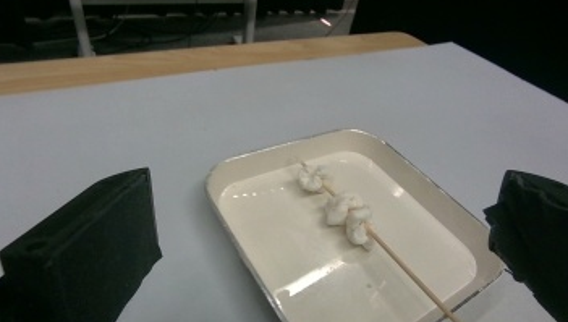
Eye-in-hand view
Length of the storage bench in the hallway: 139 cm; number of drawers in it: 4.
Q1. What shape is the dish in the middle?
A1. Rectangular with rounded corners

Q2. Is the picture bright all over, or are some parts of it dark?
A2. Dark background, brighter tabletop

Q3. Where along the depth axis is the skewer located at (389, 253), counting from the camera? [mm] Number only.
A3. 206

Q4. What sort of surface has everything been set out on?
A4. Everything is on a table with a plain, pale grey-white top.

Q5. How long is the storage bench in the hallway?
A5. The storage bench in the hallway is 139 cm long.

